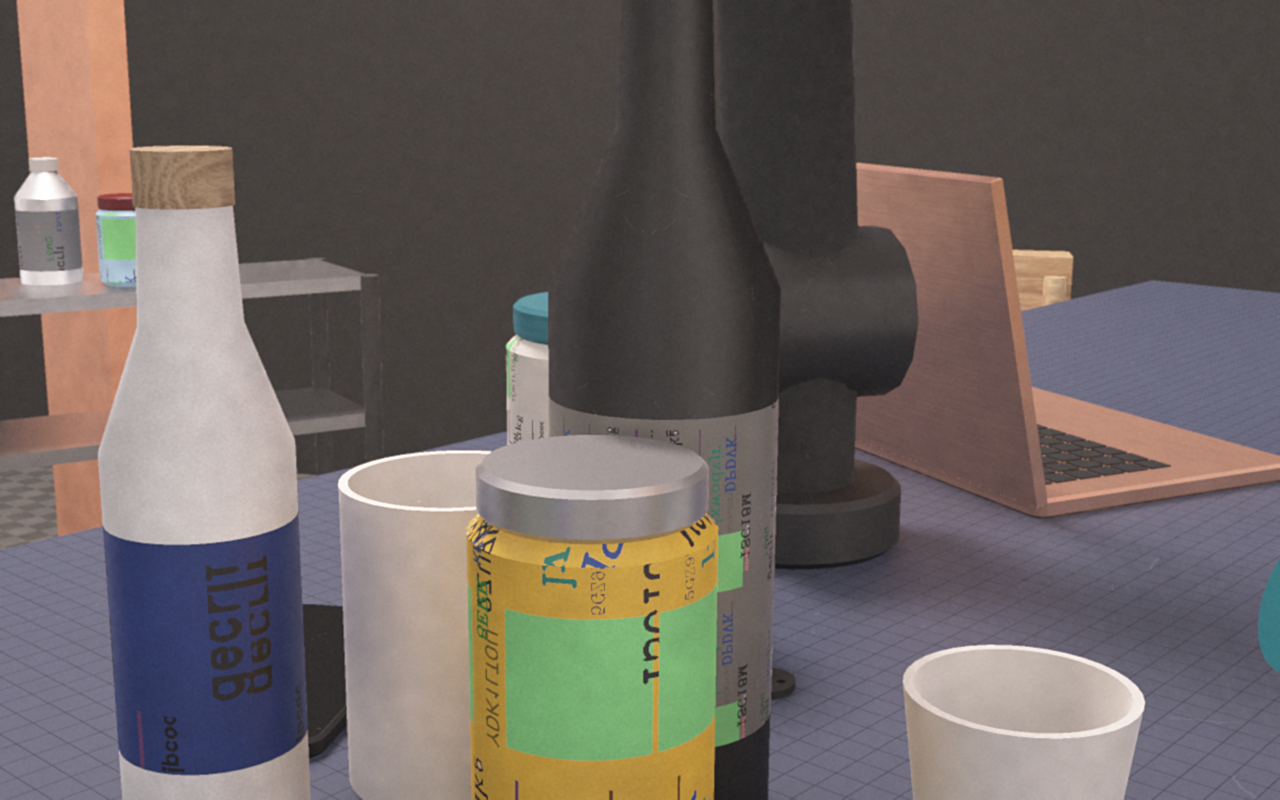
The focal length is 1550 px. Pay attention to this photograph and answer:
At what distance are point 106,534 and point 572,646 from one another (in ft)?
0.529

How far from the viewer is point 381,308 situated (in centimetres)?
398.6

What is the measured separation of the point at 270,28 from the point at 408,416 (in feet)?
3.417

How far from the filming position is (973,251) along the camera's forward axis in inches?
34.02

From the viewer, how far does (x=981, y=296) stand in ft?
2.859

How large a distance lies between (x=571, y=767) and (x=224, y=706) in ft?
0.403

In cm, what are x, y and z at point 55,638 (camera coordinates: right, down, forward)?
(-26.6, 10.8, 70.3)

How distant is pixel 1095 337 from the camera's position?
4.906ft

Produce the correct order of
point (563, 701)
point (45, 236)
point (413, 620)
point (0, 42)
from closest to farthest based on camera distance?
point (563, 701) → point (413, 620) → point (45, 236) → point (0, 42)

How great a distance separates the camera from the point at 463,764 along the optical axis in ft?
1.748

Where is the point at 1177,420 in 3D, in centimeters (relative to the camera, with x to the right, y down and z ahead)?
(39.9, 1.5, 114.8)

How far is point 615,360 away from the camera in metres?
0.475

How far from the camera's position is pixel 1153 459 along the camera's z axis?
98.6 centimetres

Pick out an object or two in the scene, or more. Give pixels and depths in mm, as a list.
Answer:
- bottle (200, 514): 464 mm

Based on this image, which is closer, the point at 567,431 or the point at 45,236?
the point at 567,431

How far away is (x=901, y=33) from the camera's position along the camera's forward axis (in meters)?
3.550

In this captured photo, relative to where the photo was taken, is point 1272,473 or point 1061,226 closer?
point 1272,473

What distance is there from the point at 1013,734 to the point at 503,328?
3545 millimetres
